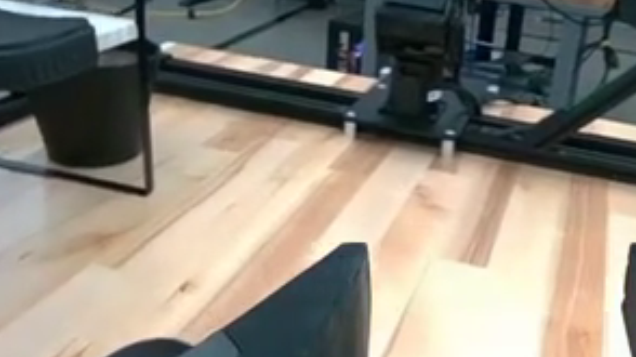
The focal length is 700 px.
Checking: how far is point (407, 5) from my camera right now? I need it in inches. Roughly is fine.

27 inches

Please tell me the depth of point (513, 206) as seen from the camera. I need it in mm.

631 millimeters

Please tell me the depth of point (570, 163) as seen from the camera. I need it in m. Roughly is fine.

0.70 meters

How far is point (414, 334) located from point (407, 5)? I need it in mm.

358 millimeters

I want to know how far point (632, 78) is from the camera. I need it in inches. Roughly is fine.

25 inches

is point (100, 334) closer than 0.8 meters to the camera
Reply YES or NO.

YES

